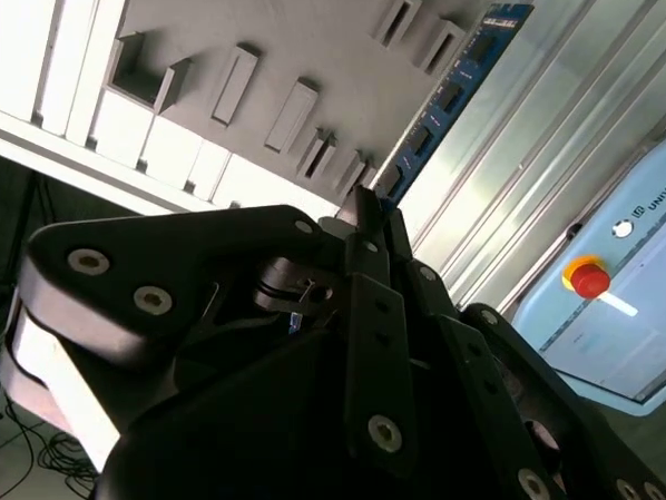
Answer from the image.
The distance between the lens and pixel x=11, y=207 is 119.8 centimeters.
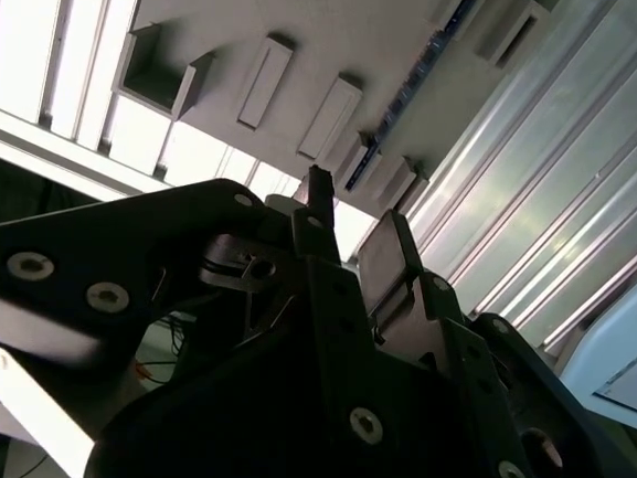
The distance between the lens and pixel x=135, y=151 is 30.4 centimeters.
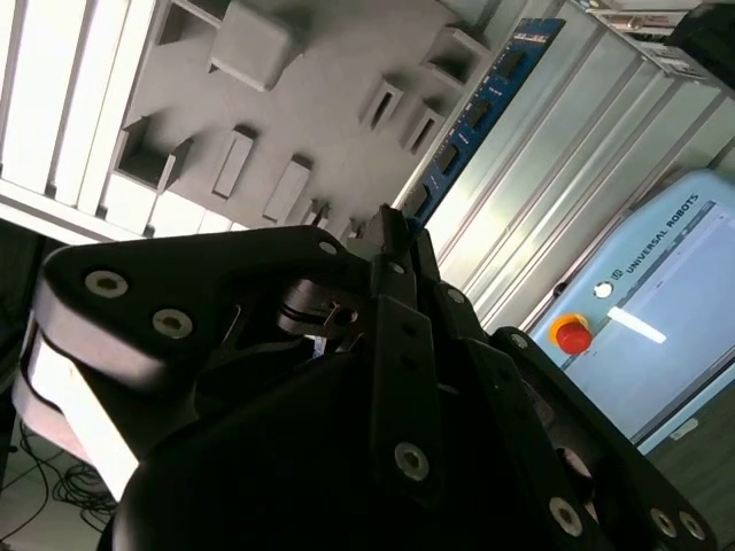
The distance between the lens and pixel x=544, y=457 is 7.8 centimeters.
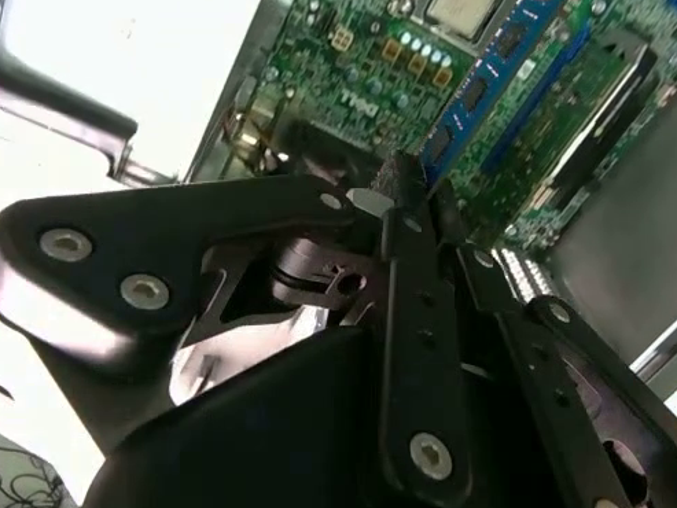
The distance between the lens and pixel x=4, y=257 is 7.2 centimeters.
